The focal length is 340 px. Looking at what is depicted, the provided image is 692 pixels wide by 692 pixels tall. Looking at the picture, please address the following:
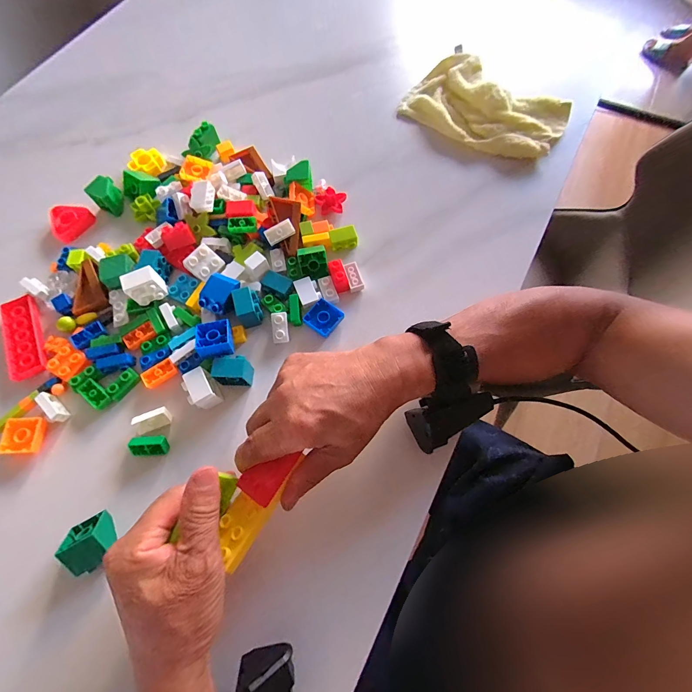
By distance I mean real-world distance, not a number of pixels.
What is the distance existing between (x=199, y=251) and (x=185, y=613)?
0.323m

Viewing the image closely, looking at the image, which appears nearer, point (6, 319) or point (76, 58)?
point (6, 319)

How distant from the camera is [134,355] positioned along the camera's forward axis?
1.181 feet

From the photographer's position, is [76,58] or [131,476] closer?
[131,476]

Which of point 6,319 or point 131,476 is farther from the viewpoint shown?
point 6,319

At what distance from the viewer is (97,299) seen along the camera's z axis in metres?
0.380

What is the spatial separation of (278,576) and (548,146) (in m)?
0.592

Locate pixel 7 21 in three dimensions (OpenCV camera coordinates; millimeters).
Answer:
(-702, -673, 711)

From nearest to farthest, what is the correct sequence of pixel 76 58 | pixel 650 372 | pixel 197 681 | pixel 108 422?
1. pixel 197 681
2. pixel 650 372
3. pixel 108 422
4. pixel 76 58

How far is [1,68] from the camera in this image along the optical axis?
2.390ft

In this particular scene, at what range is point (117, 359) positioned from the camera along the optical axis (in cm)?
35.6

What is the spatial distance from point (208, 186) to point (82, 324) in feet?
0.691

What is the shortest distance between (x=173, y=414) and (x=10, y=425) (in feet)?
0.499

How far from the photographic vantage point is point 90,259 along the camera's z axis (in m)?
0.399

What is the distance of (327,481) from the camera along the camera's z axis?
0.344 meters

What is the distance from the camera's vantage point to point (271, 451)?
0.246m

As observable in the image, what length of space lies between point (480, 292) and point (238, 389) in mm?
301

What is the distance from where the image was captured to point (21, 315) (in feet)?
1.240

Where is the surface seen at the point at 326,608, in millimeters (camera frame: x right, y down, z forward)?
(-17, 232, 304)

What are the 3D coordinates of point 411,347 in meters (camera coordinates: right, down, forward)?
(0.054, 0.001, 0.280)

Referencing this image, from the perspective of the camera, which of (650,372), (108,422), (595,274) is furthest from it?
(595,274)

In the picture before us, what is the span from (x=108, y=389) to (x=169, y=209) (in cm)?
22.0

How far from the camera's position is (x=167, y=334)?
0.364 meters
